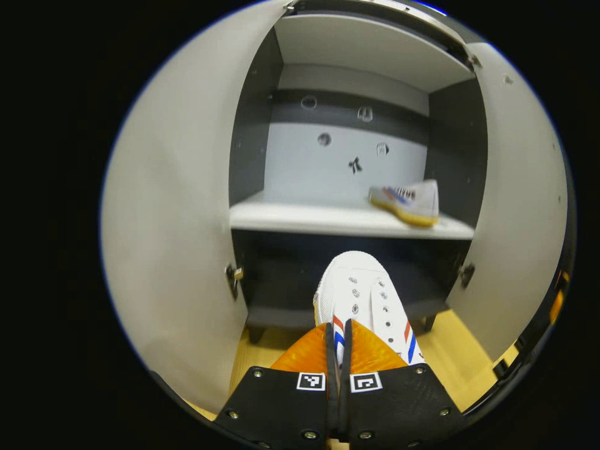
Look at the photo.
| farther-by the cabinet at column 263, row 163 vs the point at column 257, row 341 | 9 cm |
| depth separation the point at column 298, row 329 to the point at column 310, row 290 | 10 cm |
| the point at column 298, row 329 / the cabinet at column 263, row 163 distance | 40 cm |
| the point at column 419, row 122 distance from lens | 41 cm |
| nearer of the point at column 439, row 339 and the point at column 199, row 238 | the point at column 199, row 238 |
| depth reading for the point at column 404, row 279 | 41 cm |
